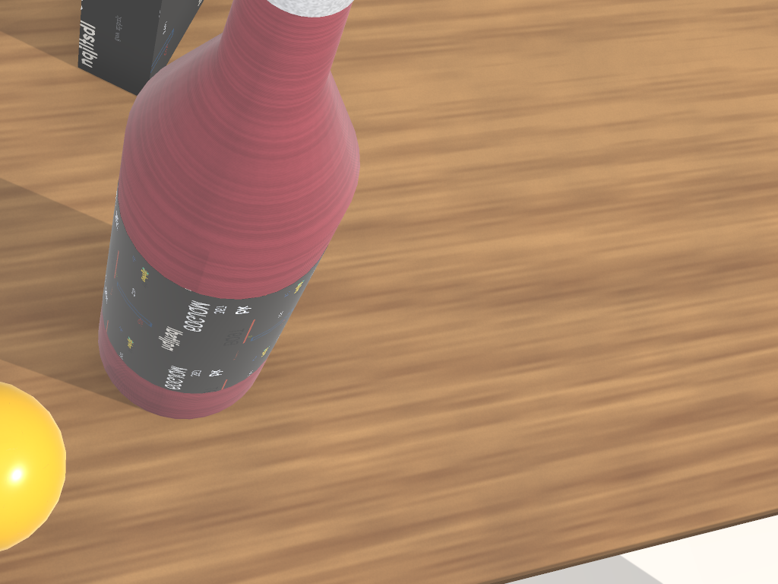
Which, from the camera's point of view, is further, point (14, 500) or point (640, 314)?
point (640, 314)

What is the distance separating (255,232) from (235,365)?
124mm

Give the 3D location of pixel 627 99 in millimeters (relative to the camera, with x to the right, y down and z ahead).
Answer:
(132, -106, 678)

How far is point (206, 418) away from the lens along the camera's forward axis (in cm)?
55.1

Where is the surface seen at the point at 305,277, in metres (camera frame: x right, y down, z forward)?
(-0.029, -0.005, 0.431)

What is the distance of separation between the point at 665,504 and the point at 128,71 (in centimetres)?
33.1

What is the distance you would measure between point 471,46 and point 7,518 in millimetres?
350

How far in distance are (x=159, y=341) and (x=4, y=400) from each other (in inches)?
2.61

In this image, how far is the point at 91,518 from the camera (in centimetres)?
52.3

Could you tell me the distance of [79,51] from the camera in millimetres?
584

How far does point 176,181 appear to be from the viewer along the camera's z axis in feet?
1.208

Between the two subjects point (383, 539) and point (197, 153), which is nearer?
point (197, 153)

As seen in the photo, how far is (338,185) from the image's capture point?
1.261 feet

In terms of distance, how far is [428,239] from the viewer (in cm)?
61.4

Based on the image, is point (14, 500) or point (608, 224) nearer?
point (14, 500)

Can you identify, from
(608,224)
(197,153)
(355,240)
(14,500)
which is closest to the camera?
(197,153)

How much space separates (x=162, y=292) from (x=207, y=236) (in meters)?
0.055

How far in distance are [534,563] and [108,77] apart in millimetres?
307

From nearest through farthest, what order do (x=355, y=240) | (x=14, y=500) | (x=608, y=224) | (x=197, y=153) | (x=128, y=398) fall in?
(x=197, y=153), (x=14, y=500), (x=128, y=398), (x=355, y=240), (x=608, y=224)

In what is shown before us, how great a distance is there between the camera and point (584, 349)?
2.015 feet

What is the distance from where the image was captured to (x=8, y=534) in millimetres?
469

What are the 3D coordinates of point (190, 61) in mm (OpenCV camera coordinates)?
(-59, -68, 363)

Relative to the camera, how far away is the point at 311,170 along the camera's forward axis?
14.44 inches
